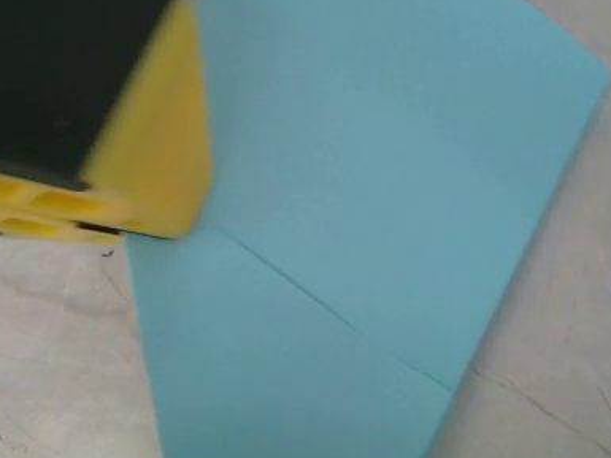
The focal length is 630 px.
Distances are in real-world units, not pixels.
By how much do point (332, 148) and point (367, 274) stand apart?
0.097 feet

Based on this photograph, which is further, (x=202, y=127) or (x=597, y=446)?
(x=597, y=446)

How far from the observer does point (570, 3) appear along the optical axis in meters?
0.191

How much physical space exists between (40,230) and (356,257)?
0.222 feet

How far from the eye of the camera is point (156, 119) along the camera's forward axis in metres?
0.094

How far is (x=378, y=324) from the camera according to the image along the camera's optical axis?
0.140 meters

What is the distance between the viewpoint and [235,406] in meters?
0.124

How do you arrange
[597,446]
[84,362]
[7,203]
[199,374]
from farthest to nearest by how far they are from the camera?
[84,362]
[597,446]
[199,374]
[7,203]

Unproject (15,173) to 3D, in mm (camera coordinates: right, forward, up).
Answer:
(-38, 79, 7)

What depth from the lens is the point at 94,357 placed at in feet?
0.541

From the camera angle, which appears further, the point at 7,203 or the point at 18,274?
the point at 18,274

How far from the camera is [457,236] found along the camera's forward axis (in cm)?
15.4

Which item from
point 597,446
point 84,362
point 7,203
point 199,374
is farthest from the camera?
point 84,362

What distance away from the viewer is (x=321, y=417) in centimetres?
13.0

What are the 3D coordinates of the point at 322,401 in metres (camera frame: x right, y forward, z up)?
(0.004, 0.131, -0.037)

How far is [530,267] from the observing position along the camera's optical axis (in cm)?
16.2

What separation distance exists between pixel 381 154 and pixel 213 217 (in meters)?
0.044

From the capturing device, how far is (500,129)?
16.6 cm

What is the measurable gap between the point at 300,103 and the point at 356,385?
6.4 centimetres

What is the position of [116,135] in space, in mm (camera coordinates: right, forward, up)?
(-27, 88, 13)

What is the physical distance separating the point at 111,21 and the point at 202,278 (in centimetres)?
5.5

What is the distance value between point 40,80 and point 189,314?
5.8 centimetres

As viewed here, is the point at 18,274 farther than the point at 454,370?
Yes
